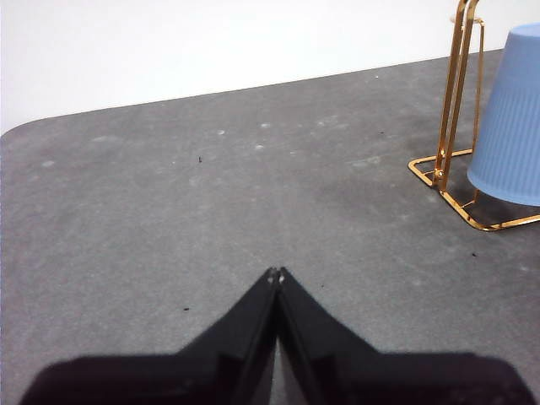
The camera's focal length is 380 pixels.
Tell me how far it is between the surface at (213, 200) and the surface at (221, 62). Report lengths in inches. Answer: Around 14.6 inches.
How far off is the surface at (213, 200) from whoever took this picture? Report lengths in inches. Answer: Around 15.6 inches.
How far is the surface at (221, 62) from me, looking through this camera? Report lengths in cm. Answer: Around 67.2 centimeters.
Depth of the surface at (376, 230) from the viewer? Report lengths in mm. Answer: Around 327 millimeters.
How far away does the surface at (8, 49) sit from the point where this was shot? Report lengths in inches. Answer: Around 24.2 inches.
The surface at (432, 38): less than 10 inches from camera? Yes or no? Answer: No.
